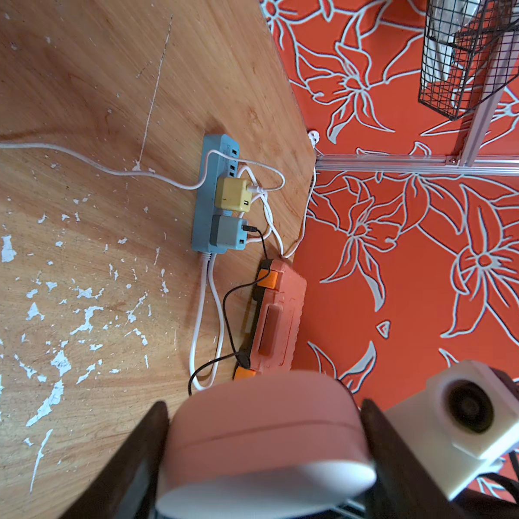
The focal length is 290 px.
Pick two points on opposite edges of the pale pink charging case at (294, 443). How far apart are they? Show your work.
Physical span ~ 5.1 cm
Edge pixels: (163, 456), (365, 437)
Span in the image = sqrt((365 - 163)**2 + (456 - 437)**2) = 203 px
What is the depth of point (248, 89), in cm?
50.1
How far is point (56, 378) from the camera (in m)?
0.274
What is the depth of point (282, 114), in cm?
63.5
